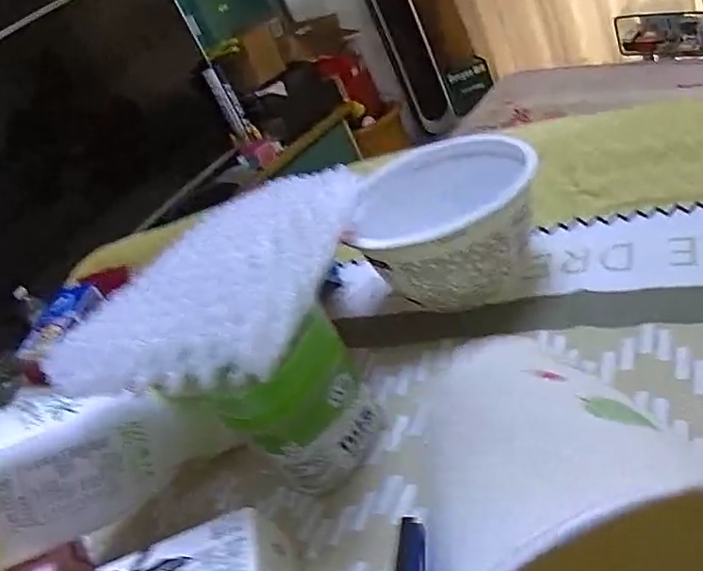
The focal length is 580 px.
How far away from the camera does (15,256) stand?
1.55 metres

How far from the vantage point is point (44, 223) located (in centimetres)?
163.5

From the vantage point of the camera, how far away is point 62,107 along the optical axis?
166.3 centimetres

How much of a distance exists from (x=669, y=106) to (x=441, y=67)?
7.869ft

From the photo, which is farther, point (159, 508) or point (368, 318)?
point (368, 318)

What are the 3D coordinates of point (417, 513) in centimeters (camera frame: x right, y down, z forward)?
(2.1, 7.6, 18.3)

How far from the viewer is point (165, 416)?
0.739 ft

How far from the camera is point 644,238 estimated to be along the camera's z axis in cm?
24.2

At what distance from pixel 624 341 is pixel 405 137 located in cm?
237.6

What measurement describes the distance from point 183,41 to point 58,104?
1.791ft

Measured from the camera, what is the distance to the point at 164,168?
197.8 cm

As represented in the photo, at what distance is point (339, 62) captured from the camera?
2304 millimetres

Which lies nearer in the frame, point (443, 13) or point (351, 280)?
point (351, 280)

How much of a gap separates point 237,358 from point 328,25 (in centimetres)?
241.3

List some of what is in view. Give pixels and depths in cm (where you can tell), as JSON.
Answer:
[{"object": "green cup", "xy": [297, 391], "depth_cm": 19.1}, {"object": "white foam sheet", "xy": [221, 278], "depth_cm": 17.8}, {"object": "white paper cup", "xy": [589, 476], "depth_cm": 8.6}, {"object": "white bowl", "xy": [448, 221]}, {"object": "green-and-white carton", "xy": [61, 457], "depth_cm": 18.6}]

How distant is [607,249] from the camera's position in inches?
9.78

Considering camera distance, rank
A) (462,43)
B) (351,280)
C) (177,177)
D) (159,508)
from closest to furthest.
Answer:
(159,508) → (351,280) → (177,177) → (462,43)

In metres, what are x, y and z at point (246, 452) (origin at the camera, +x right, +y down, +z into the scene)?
(-0.048, 0.073, 0.249)
